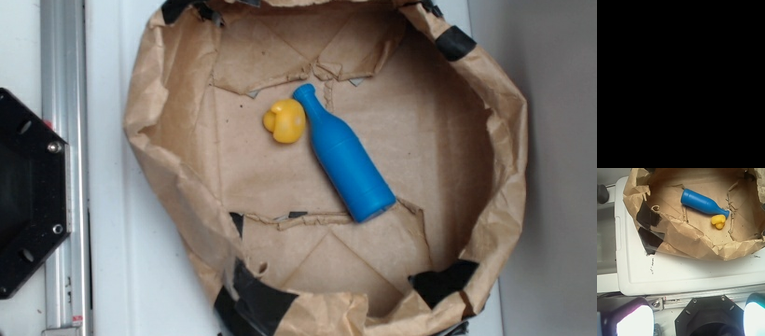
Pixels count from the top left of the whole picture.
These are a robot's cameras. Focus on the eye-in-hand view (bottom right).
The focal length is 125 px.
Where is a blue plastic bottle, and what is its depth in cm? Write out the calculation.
Location: (702, 203)
Edge pixels: (682, 195), (728, 215)
Span in the image = √((728 - 682)² + (215 - 195)²) = 50 px
Real span ≈ 11.2 cm
Depth = focal length · real span / span in the image = 125 · 11.2 / 50 = 28.0 cm
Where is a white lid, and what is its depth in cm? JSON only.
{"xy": [693, 273], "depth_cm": 28.0}
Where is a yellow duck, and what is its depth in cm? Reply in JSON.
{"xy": [718, 221], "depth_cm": 27.1}
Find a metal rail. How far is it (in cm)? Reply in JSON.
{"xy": [738, 294], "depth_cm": 27.8}
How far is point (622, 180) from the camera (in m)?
0.293
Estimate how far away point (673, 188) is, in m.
0.291
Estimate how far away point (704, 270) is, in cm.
28.0
